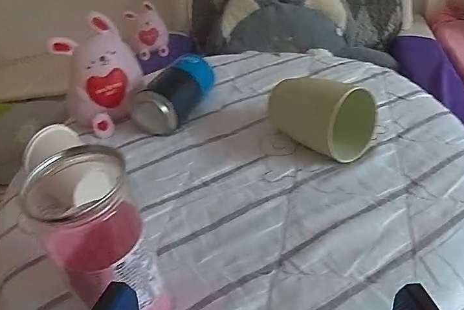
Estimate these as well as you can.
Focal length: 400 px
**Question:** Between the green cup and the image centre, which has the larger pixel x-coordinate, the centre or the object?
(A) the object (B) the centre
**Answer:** (A)

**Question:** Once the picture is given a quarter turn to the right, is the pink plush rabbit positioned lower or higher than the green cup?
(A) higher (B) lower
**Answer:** (A)

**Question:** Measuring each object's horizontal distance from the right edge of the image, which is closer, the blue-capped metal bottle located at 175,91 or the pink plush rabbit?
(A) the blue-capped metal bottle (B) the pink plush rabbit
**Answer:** (A)

